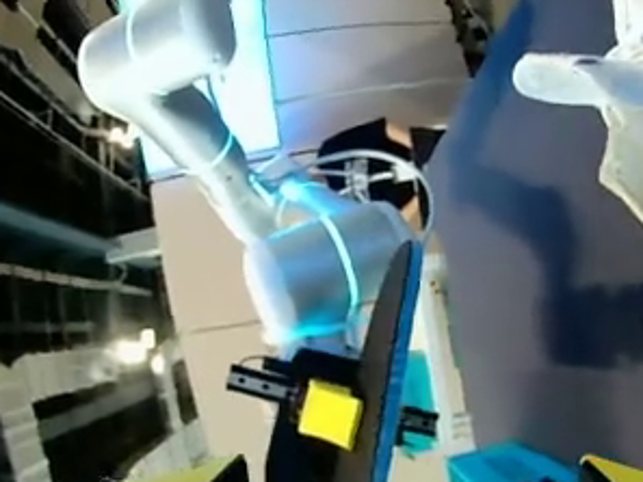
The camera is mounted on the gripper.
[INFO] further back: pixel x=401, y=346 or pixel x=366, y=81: pixel x=366, y=81
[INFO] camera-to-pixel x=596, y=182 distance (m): 0.42
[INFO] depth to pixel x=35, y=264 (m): 4.95
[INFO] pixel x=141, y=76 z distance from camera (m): 0.47
